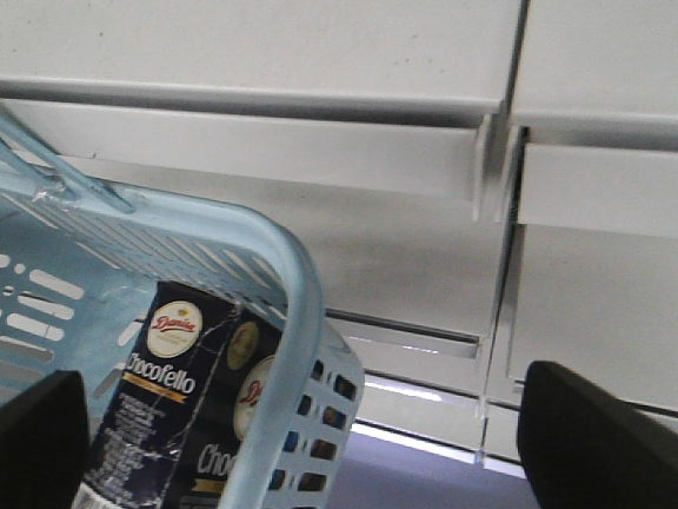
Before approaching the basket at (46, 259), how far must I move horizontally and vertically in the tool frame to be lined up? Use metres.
It's 0.172 m left and 0.069 m down in the gripper's frame.

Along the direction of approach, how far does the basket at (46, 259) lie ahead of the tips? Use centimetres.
27.4 cm in the pointing direction.

